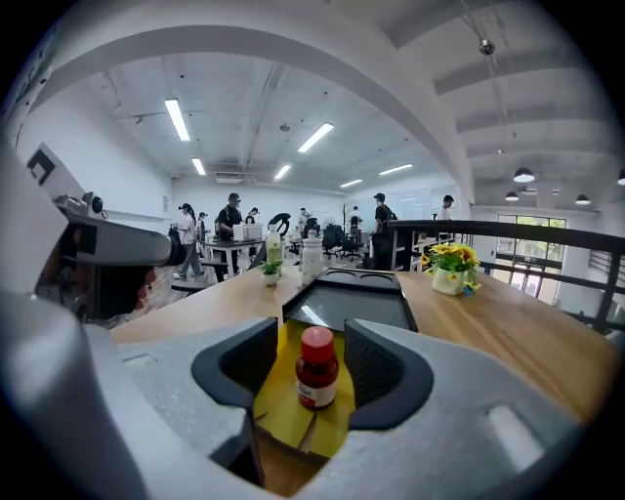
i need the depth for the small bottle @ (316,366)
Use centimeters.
11.0
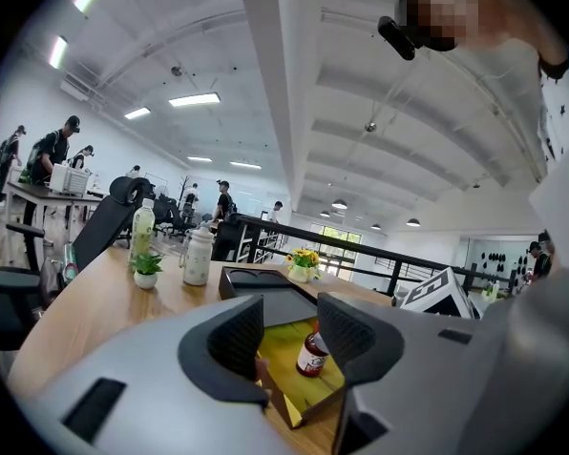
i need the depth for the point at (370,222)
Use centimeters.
555.3
